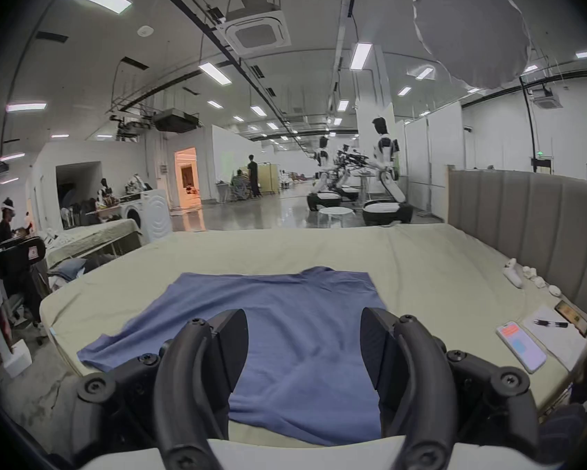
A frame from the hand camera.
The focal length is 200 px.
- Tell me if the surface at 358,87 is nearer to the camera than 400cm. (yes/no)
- No
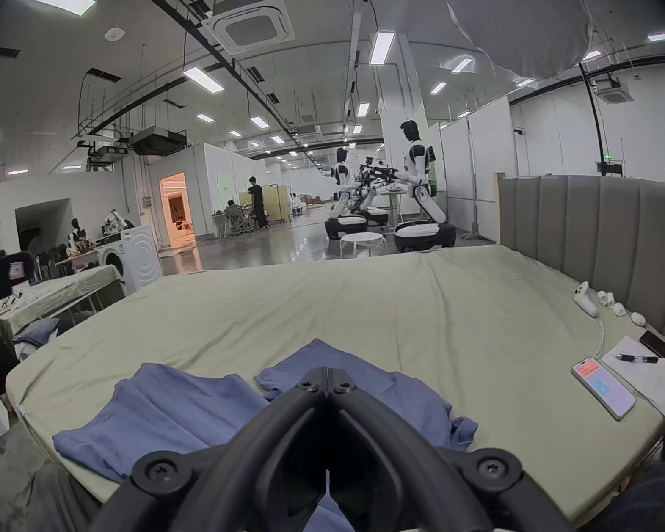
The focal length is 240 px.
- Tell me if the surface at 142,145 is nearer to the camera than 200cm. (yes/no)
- No
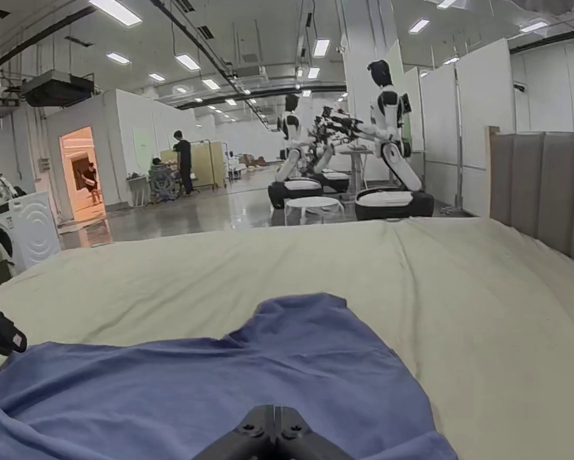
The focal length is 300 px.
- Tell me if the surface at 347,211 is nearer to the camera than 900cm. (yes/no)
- Yes
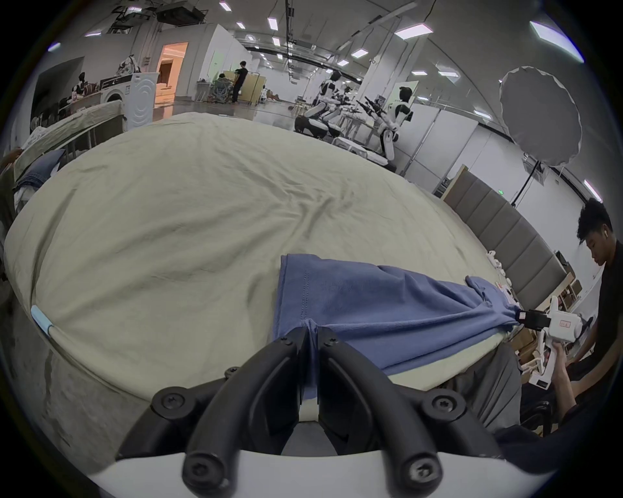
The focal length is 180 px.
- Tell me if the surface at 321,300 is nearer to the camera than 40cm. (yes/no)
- Yes
